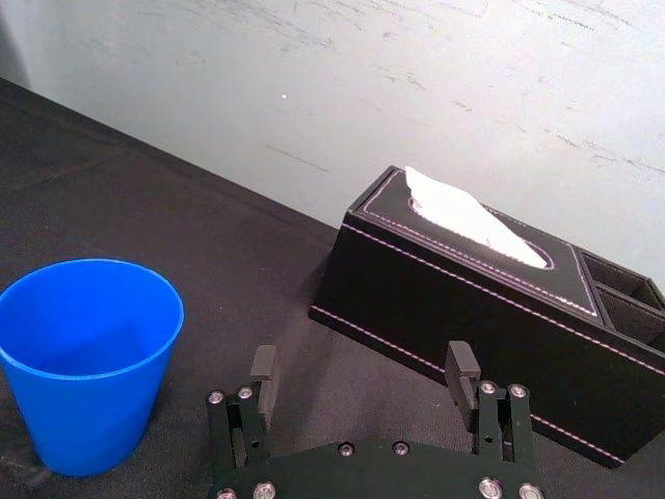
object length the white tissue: 4 inches
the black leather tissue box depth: 9 inches
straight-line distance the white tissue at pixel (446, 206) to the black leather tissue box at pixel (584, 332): 5 inches
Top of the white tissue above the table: 4 inches
